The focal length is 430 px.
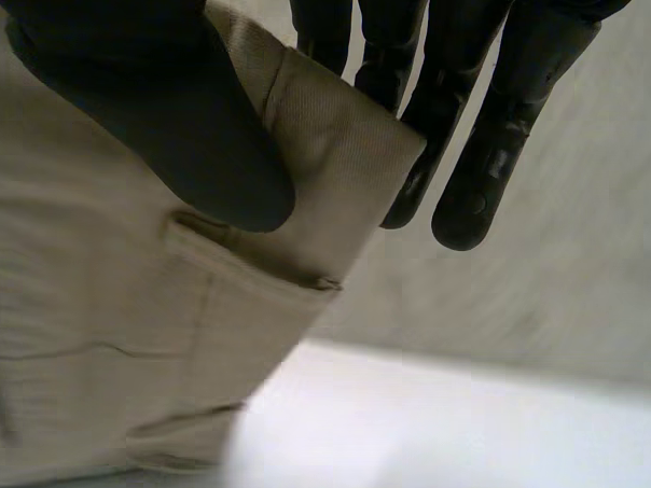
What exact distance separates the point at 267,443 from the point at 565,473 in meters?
0.232

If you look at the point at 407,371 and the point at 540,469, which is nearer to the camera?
the point at 540,469

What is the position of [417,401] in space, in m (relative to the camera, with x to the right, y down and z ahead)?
(0.096, 0.164, 0.443)

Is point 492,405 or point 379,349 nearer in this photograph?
point 492,405

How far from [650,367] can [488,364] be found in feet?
0.600

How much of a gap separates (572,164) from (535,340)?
0.230m

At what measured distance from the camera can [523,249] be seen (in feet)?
1.797

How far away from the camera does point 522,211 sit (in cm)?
54.6

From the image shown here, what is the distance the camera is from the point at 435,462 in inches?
12.90

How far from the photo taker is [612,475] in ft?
1.043

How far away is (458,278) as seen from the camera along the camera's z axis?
581 millimetres

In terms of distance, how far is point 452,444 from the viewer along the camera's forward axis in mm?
357

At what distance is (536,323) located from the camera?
0.547 meters

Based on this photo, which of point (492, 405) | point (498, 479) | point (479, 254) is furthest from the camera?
point (479, 254)

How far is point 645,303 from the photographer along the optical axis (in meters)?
0.500

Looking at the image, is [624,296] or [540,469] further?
[624,296]

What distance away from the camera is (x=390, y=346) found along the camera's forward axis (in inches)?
24.56

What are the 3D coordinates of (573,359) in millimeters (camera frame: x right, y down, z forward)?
(315, 146, 532)

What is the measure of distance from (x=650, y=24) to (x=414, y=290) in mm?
427

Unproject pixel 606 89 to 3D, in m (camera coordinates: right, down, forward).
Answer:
(0.340, -0.187, 0.503)

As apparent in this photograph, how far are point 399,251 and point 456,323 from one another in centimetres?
12.7

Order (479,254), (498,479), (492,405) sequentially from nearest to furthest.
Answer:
(498,479), (492,405), (479,254)

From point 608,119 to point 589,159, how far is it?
52mm
